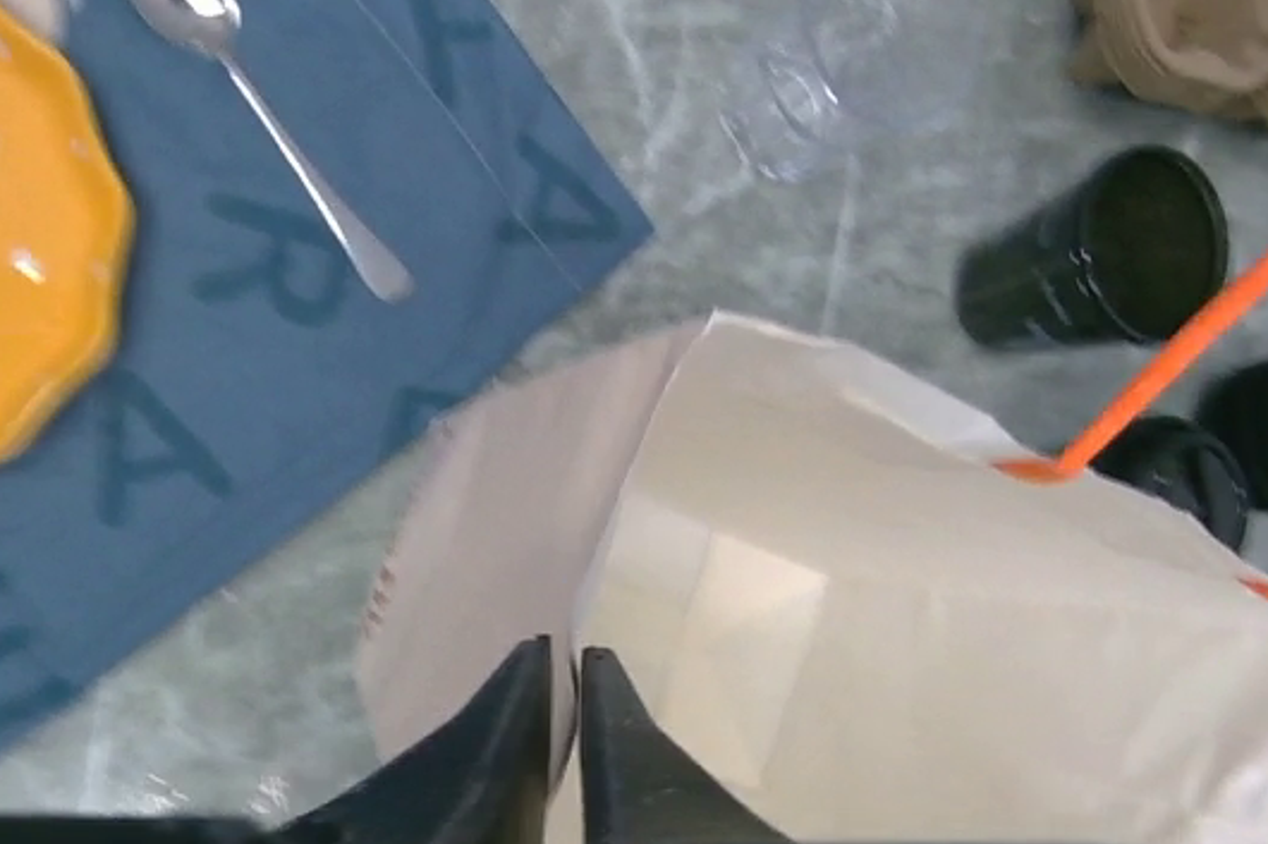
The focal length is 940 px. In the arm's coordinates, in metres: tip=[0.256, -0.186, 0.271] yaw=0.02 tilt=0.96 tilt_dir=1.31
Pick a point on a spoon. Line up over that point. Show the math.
Spoon: at (187, 5)
Spot straight below the gripper: (359, 604)
Error right in the picture ≈ -0.071 m
Error up in the picture ≈ 0.227 m
Picture right, in the arm's axes = (cos(yaw), sin(yaw)) = (cos(0.02), sin(0.02)) = (1.000, 0.020)
Picture up, in the arm's axes = (-sin(yaw), cos(yaw)) = (-0.020, 1.000)
Move = error right · picture right + error up · picture up = -0.071 · (1.000, 0.020) + 0.227 · (-0.020, 1.000) = (-0.076, 0.226) m
New position = tip + move = (0.256, -0.186) + (-0.076, 0.226) = (0.180, 0.040) m
Length of the move = √((-0.076)² + 0.226²) = 0.238 m
Lined up to begin with (within 0.02 m)? 0.238 ≥ 0.02, so no
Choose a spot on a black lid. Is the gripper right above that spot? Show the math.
Black lid: at (1166, 460)
Spot straight below the gripper: (359, 604)
Error right in the picture ≈ 0.323 m
Error up in the picture ≈ 0.067 m
Picture right, in the arm's axes = (cos(yaw), sin(yaw)) = (cos(0.02), sin(0.02)) = (1.000, 0.020)
Picture up, in the arm's axes = (-sin(yaw), cos(yaw)) = (-0.020, 1.000)
Move = error right · picture right + error up · picture up = 0.323 · (1.000, 0.020) + 0.067 · (-0.020, 1.000) = (0.322, 0.073) m
New position = tip + move = (0.256, -0.186) + (0.322, 0.073) = (0.578, -0.113) m
Length of the move = √(0.322² + 0.073²) = 0.330 m
Lined up (within 0.02 m)? 0.330 ≥ 0.02, so no
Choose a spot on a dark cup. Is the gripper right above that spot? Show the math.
Dark cup: at (1118, 259)
Spot straight below the gripper: (359, 604)
Error right in the picture ≈ 0.329 m
Error up in the picture ≈ 0.163 m
Picture right, in the arm's axes = (cos(yaw), sin(yaw)) = (cos(0.02), sin(0.02)) = (1.000, 0.020)
Picture up, in the arm's axes = (-sin(yaw), cos(yaw)) = (-0.020, 1.000)
Move = error right · picture right + error up · picture up = 0.329 · (1.000, 0.020) + 0.163 · (-0.020, 1.000) = (0.326, 0.170) m
New position = tip + move = (0.256, -0.186) + (0.326, 0.170) = (0.582, -0.016) m
Length of the move = √(0.326² + 0.170²) = 0.368 m
Lined up (within 0.02 m)? 0.368 ≥ 0.02, so no
